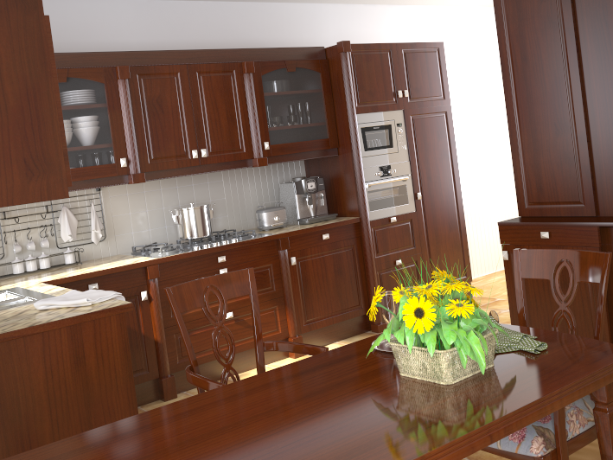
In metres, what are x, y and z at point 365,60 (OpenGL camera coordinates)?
(0.42, 1.21, -5.37)

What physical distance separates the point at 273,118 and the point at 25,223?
166cm

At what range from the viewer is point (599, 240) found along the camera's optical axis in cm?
366

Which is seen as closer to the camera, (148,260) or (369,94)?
(148,260)

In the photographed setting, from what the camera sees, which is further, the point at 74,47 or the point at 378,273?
the point at 378,273

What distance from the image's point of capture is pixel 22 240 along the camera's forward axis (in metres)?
4.64

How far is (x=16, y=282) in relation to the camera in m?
4.24

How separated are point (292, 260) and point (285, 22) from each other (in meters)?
1.88

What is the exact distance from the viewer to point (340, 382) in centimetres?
188

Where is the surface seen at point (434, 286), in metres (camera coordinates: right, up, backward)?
(0.31, -0.14, -1.84)

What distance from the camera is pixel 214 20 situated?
533 cm

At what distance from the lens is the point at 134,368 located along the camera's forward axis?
175 inches

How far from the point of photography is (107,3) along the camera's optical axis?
4896 mm

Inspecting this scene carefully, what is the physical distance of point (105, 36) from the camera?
4896 mm

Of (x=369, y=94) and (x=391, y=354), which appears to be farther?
(x=369, y=94)

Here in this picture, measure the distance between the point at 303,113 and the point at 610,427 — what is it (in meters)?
3.71

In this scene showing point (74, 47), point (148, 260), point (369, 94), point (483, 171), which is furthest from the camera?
point (483, 171)

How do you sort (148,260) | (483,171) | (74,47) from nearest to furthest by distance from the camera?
(148,260) → (74,47) → (483,171)

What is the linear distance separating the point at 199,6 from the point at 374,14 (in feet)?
5.26

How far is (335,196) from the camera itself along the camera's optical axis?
5.53m

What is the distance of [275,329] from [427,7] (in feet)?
10.6

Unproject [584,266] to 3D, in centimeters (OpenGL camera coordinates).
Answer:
(79, -11, -215)

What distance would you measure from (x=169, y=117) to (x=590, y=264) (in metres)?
3.10
